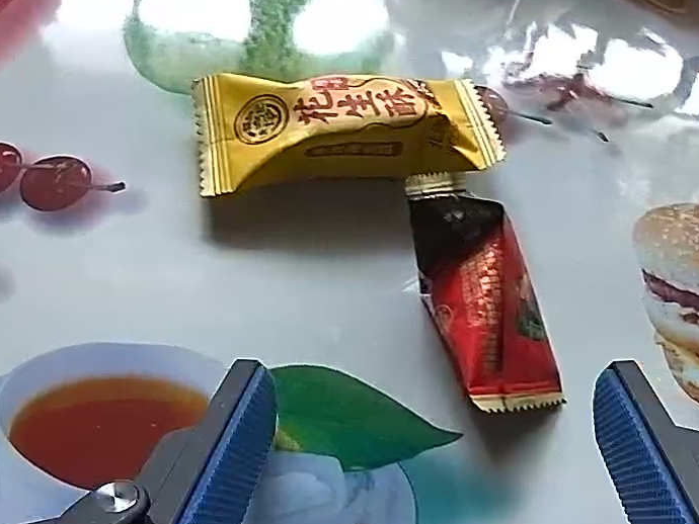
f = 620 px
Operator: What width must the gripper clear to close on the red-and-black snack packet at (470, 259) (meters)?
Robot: Looks like 0.025 meters.
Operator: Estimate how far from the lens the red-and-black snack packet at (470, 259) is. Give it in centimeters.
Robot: That's 14.1 centimeters.
